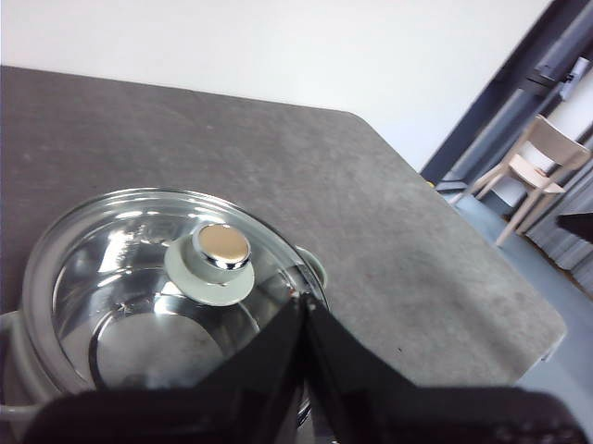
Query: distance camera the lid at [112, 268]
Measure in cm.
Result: 38.1 cm
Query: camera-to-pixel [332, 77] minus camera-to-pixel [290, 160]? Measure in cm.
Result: 23.8 cm
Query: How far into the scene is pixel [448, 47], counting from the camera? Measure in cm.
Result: 126.4 cm
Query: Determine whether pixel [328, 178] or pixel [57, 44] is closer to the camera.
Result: pixel [57, 44]
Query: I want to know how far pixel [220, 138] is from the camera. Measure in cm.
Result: 78.5 cm
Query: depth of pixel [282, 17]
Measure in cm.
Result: 87.3 cm
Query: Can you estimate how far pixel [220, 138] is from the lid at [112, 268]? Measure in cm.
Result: 45.1 cm
